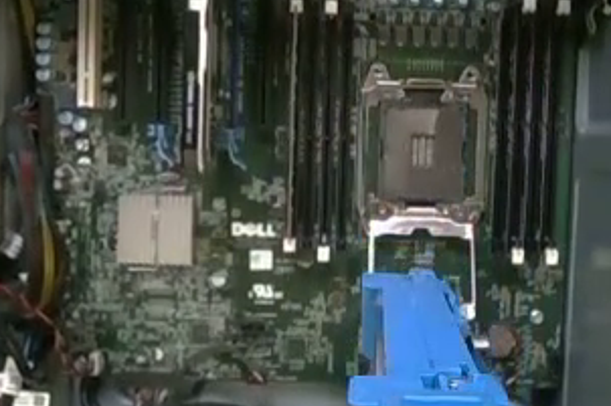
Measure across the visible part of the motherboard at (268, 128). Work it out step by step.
Real size ~ 31.0 cm
Opposite edges: (55, 124), (569, 136)
Apparent size = sqrt((569 - 55)**2 + (136 - 124)**2) = 514 px
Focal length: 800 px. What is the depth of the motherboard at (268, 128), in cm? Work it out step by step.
Depth = focal length * real size / apparent size = 800 * 31.0 / 514 = 48.2 cm
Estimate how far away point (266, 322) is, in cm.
49.5
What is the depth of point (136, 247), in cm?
48.4
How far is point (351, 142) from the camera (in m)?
0.485
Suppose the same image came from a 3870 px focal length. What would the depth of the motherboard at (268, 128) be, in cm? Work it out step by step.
Depth = focal length * real size / apparent size = 3870 * 31.0 / 514 = 233.4 cm
